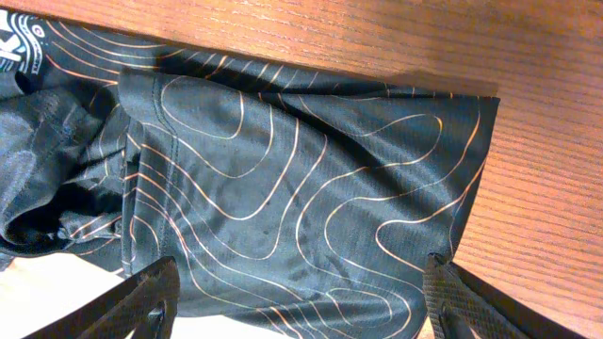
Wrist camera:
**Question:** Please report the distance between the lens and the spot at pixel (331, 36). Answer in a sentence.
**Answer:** The camera is separated from the spot at pixel (331, 36) by 0.167 meters.

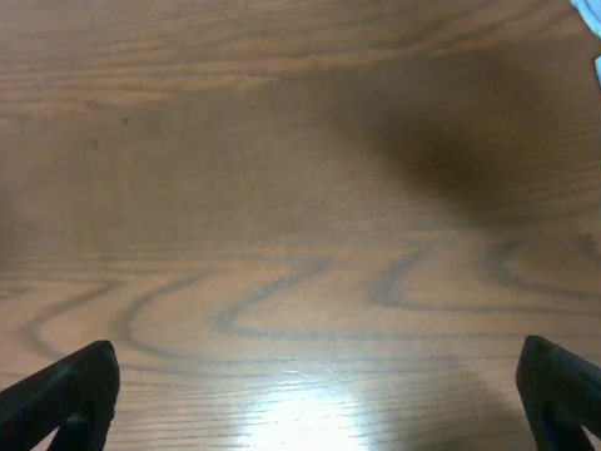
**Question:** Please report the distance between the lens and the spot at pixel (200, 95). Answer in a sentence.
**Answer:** The camera is separated from the spot at pixel (200, 95) by 0.404 meters.

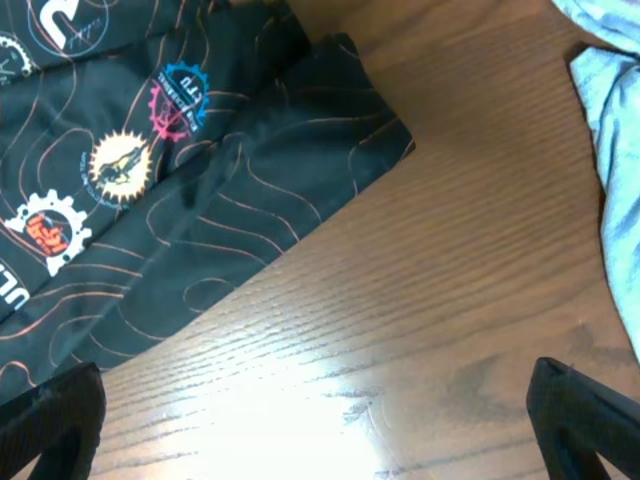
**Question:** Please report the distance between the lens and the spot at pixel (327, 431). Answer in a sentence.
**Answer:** The camera is separated from the spot at pixel (327, 431) by 0.257 meters.

